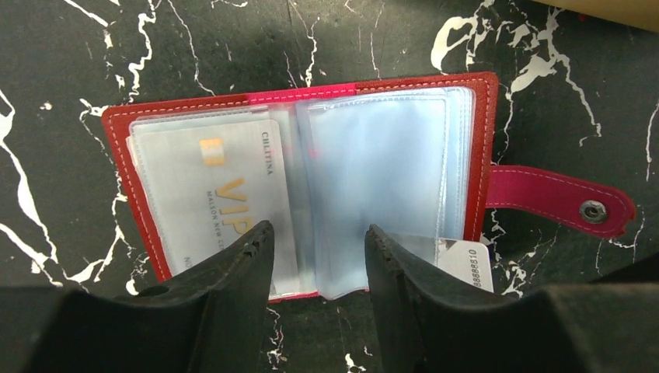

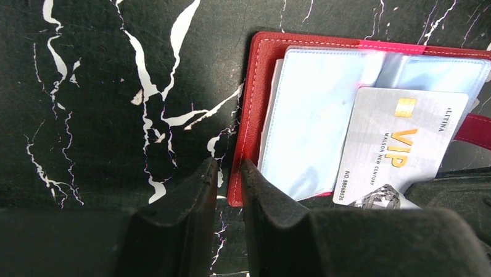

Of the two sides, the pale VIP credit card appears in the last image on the right.
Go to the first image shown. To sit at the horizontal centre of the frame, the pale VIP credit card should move right.
